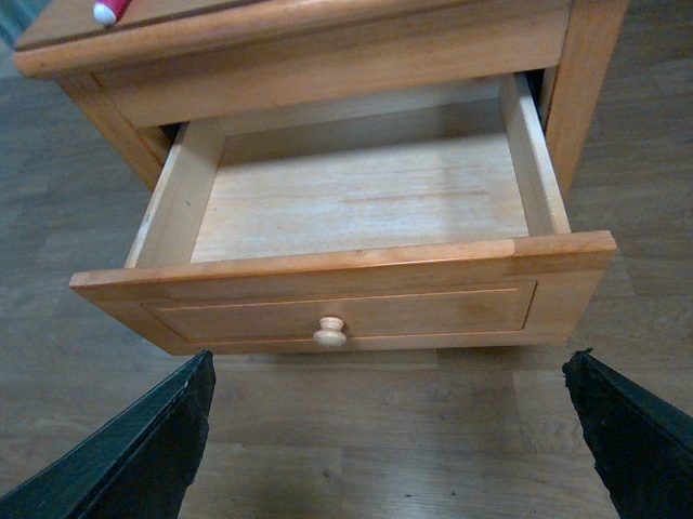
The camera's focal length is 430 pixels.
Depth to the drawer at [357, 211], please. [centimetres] 43.3 centimetres
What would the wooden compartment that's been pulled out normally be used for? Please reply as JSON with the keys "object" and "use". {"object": "drawer", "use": "storing small items"}
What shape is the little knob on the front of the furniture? Round, like a small mushroom
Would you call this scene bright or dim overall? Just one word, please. Dim
